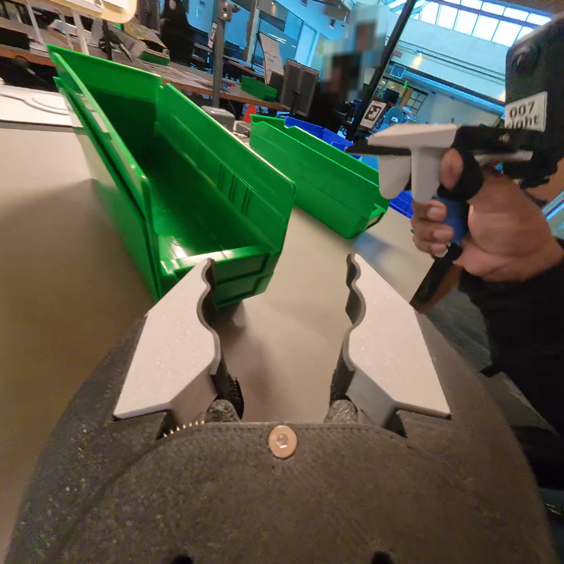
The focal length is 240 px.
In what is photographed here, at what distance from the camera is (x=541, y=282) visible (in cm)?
22.1

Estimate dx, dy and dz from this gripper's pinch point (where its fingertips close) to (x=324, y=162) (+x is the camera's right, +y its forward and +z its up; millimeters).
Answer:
(70, 237, 181)

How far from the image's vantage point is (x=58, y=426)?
5.7cm

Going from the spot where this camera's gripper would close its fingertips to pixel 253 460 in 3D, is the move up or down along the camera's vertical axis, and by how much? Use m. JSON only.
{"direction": "down", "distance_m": 0.052}

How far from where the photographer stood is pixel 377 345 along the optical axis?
0.252 feet

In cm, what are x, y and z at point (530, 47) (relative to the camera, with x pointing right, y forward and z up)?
(20.9, 19.9, 19.8)

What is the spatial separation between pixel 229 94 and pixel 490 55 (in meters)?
5.932

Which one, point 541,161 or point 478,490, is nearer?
point 478,490

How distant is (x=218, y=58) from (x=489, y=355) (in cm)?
236.2

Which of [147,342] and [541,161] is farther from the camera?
[541,161]

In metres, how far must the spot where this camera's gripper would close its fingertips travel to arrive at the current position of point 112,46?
2.239

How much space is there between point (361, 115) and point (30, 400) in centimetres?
178.3

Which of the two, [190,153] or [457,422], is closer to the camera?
[457,422]

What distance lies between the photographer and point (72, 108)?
21.3 cm

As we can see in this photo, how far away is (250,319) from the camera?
0.235 meters

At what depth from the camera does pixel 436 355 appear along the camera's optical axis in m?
0.074

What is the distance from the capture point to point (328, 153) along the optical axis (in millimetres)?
476

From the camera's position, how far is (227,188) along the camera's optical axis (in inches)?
9.12

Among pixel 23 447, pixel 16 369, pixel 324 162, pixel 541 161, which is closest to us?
pixel 23 447

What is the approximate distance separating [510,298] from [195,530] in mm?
317

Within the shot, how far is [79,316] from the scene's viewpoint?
18.5 cm

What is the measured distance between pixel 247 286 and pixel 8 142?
1.313 ft

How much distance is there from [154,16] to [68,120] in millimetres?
3859

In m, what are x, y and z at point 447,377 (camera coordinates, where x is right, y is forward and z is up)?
(0.047, 0.067, -0.027)

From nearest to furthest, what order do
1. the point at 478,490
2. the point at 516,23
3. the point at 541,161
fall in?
the point at 478,490, the point at 541,161, the point at 516,23

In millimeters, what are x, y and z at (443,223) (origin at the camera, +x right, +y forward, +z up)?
(162, 237, 59)

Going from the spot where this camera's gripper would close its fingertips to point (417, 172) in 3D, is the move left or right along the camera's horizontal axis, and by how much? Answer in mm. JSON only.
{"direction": "right", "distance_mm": 117}
